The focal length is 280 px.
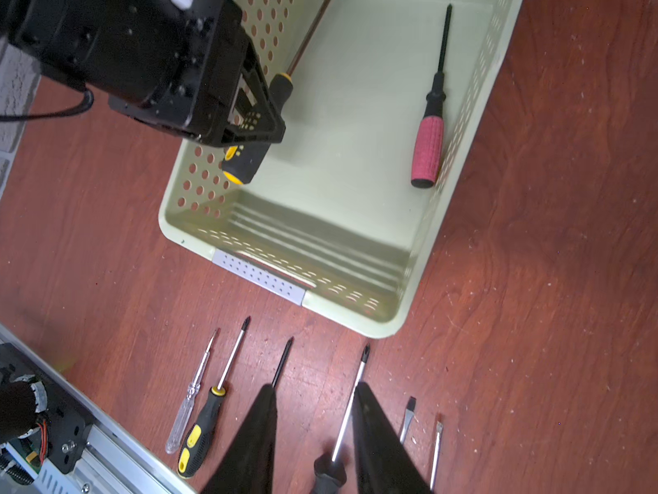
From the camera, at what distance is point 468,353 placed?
23.5 cm

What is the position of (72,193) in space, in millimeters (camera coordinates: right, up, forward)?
(-365, 71, 381)

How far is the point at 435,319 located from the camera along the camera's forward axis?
0.243 meters

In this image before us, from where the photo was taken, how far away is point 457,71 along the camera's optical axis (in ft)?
0.824

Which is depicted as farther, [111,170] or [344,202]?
[111,170]

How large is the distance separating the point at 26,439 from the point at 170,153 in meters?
0.396

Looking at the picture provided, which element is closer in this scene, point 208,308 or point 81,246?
point 208,308

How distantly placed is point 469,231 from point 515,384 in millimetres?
118

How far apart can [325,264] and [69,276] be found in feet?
1.199

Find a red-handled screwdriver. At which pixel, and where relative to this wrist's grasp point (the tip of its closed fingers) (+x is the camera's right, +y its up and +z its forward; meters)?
[427,149], offset (0.085, 0.126, 0.139)

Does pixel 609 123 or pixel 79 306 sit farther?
pixel 79 306

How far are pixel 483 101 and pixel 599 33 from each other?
158mm

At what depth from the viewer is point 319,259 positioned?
0.272 meters

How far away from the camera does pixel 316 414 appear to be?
0.265 metres

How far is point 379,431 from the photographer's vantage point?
7.2cm

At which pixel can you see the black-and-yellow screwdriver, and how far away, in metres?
(245, 165), 0.236 metres

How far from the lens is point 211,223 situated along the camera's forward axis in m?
0.279

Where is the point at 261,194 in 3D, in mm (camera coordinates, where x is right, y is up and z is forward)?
(-73, 52, 295)

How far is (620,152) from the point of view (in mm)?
219
